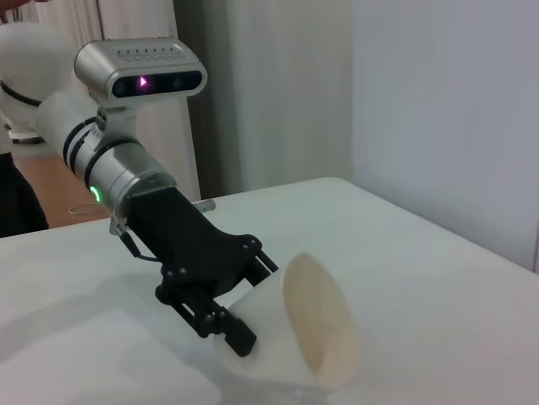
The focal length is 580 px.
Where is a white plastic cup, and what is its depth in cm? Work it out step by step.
Pixel: (297, 358)
Opposite edges: (254, 289), (329, 389)
Size in the image = √((329 − 254)² + (389 − 289)²) = 125 px
Physical size ≈ 9.2 cm
Depth = focal length × physical size ÷ size in the image = 580 × 9.2 ÷ 125 = 42.7 cm
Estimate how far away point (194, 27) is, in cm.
181.8
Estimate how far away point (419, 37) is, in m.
0.819
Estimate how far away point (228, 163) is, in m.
1.779
